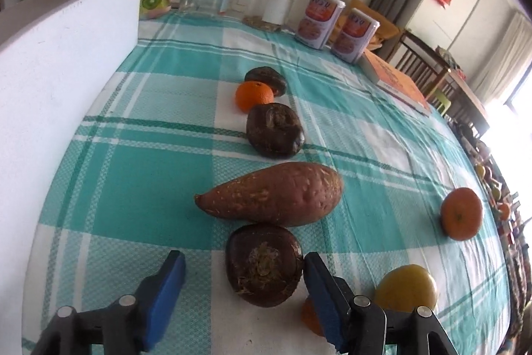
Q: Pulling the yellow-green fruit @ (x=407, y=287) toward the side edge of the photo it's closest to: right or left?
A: right
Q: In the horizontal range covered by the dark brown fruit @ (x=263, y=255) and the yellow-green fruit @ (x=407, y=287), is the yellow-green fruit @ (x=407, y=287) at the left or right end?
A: right
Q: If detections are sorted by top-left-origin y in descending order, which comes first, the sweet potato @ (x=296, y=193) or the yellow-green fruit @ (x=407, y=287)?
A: the yellow-green fruit
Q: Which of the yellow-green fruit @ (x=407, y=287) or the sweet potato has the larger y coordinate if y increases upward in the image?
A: the sweet potato
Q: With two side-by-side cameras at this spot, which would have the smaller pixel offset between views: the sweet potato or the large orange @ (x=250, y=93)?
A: the large orange
